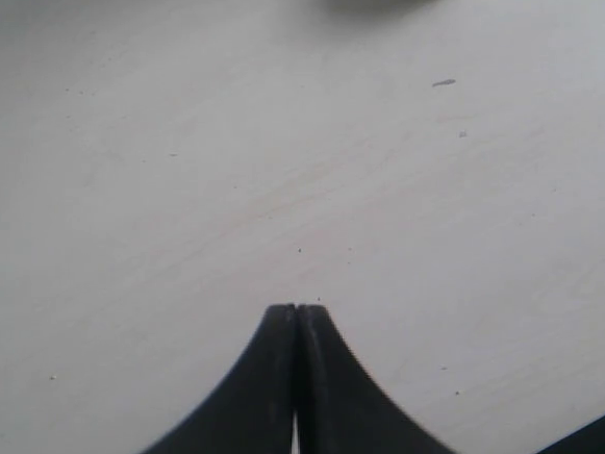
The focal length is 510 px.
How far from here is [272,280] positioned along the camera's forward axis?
29.9 centimetres

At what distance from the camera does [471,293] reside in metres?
0.304

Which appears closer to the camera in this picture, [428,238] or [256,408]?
[256,408]

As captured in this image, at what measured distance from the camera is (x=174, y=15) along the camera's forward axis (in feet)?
0.964

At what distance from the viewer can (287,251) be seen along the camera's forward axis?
299 millimetres

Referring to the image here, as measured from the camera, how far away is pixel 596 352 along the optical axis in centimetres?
30.8

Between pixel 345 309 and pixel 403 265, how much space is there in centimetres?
4.3

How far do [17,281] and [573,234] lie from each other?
322 mm

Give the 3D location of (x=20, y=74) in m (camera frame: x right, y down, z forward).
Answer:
(-0.161, -0.087, 0.291)

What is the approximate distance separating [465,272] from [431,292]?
2.3 centimetres

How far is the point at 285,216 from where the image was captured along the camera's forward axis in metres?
0.299

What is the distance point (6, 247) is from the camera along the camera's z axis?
292mm

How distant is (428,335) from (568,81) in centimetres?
17.1

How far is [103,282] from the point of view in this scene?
0.968ft

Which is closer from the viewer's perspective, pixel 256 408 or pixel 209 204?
pixel 256 408

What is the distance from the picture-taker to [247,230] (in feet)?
0.978

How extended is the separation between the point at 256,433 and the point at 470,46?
0.288m

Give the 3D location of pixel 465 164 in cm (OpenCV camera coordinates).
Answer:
(9.6, -3.7, 30.3)

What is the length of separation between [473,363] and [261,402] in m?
0.256

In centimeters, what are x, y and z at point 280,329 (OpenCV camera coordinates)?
(-0.4, 2.0, 10.2)
